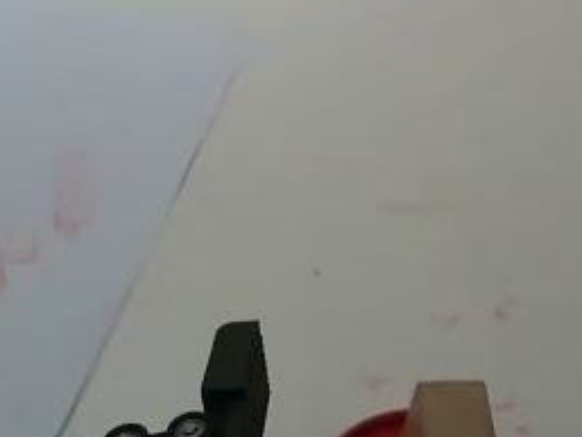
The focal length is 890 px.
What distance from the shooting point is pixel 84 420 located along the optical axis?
284mm

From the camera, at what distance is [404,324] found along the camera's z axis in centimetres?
30.7

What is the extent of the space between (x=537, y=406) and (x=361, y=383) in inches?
2.28

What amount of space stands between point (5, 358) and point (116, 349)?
3.2cm

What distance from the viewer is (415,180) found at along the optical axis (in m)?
0.347

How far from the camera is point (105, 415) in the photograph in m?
0.285

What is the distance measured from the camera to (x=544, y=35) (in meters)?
0.411

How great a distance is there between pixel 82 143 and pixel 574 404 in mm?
202

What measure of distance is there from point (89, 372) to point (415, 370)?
0.102m

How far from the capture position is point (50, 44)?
38.4 centimetres

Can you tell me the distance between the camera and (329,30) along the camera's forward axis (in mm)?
402

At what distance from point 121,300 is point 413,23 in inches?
7.48

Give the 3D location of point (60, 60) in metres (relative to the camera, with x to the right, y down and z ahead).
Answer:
(-0.093, -0.066, 0.378)

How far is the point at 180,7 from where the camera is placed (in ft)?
1.330

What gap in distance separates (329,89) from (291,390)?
13.9 cm

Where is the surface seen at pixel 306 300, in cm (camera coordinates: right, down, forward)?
(0.6, 2.7, 31.2)

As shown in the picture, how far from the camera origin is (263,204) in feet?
1.106

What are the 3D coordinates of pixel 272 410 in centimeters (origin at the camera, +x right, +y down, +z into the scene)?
(-0.4, 5.9, 28.7)
